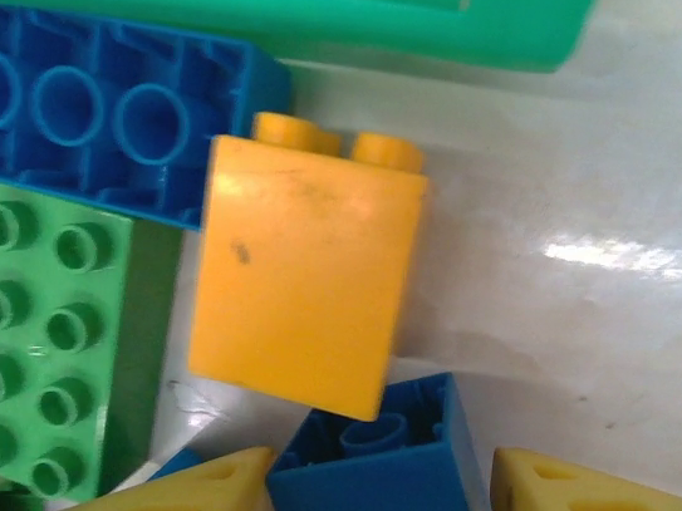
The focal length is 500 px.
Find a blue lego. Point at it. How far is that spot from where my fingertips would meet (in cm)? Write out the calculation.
Where the fingertips would meet: pixel (387, 471), depth ≈ 9.3 cm
Blue lego: pixel (103, 111), depth ≈ 8.6 cm
Forward = object depth - fingertip depth = 8.6 - 9.3 = -0.7 cm
Right of the fingertips ≈ -5.0 cm
Down from the fingertips ≈ -6.6 cm
Distance = √(forward² + right² + down²) = √((-0.7)² + (-5.0)² + (-6.6)²) = 8.3 cm
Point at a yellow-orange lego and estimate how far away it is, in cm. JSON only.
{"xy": [310, 232], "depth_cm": 7.3}
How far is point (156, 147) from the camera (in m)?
0.09
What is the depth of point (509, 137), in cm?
9.6
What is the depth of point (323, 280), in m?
0.07
